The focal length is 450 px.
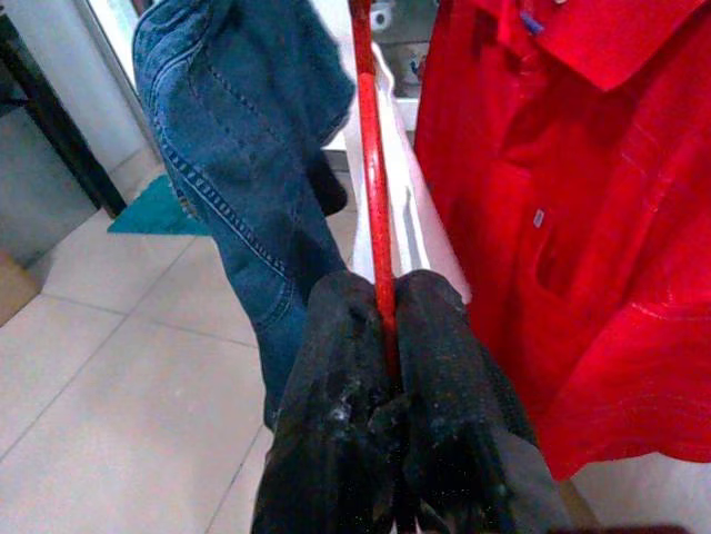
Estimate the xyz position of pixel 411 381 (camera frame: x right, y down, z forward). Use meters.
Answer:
(0.008, 0.017, 0.065)

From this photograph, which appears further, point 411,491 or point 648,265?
point 648,265

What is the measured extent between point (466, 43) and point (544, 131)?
0.11 meters

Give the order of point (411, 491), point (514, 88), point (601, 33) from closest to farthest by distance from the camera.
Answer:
point (411, 491), point (601, 33), point (514, 88)

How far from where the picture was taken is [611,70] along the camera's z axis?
21.5 cm

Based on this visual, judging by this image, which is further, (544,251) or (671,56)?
(544,251)

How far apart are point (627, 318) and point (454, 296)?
0.23 m

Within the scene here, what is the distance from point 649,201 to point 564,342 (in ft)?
0.46

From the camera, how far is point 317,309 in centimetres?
7.9

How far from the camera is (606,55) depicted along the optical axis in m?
0.22

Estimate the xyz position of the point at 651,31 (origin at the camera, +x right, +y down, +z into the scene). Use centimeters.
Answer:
(13.0, -10.1, 20.2)

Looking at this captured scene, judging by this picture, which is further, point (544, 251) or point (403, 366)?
point (544, 251)

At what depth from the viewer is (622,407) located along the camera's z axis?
30.8 centimetres

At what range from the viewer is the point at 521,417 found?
0.203 feet

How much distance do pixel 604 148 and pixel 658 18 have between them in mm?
83

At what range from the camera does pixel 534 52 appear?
29.3 centimetres

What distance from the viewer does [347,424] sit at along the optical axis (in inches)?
2.30

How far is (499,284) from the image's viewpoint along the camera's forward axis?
41.1 centimetres

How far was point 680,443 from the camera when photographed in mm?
297

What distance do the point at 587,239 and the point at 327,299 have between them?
0.28 meters

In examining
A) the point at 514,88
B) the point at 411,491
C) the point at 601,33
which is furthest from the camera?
the point at 514,88

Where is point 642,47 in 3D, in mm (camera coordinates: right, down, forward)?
(128, -96, 205)

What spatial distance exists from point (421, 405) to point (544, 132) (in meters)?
0.30
